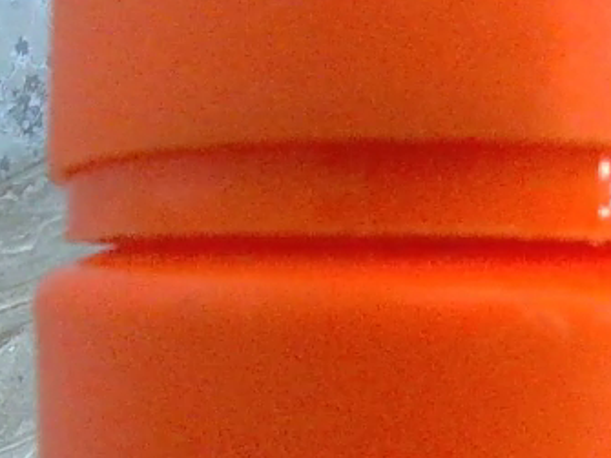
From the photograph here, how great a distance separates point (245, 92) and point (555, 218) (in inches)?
0.81

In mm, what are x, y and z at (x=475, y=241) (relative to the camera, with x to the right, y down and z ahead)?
(11, 1, 44)

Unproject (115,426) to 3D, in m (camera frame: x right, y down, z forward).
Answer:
(-0.013, 0.013, 0.049)

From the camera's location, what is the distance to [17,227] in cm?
53.5

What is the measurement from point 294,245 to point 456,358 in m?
0.01

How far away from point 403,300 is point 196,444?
0.02 m

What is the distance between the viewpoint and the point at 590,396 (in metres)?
0.04

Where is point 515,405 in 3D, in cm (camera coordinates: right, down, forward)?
(1.2, 1.0, 4.1)

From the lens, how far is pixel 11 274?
1.619 ft

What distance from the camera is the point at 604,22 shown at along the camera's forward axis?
0.04 metres

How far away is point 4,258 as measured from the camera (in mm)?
505

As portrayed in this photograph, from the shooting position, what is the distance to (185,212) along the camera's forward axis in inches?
1.96

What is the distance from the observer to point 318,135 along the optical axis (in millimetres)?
45

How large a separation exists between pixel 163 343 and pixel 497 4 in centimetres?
2.9

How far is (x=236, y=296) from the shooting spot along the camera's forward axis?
0.04 metres

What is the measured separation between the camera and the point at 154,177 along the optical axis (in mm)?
51
